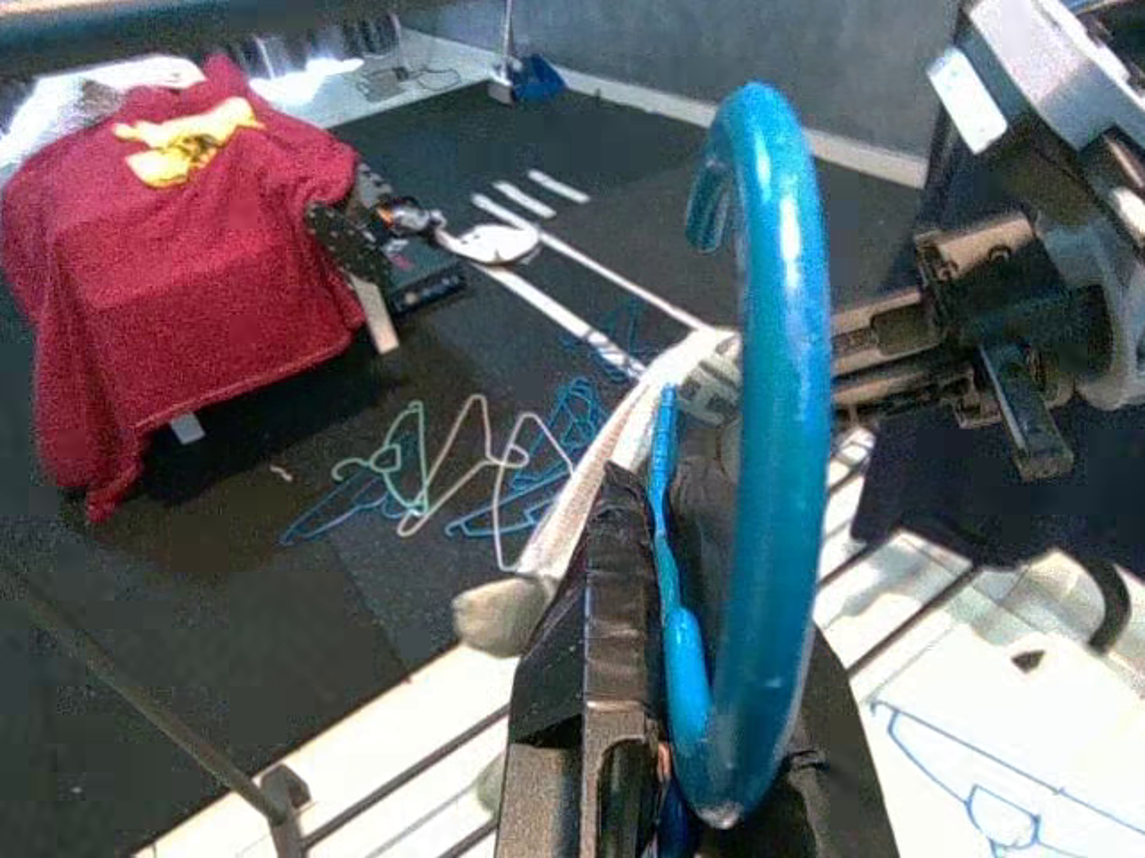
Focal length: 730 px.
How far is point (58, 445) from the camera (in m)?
1.289
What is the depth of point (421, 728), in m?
0.981
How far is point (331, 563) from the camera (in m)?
1.185
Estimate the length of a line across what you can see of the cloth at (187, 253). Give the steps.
True size ≈ 66.1 cm
Edges: (37, 360), (340, 144)
Size in pixels = √((340 − 37)² + (360 − 144)²) = 372 px
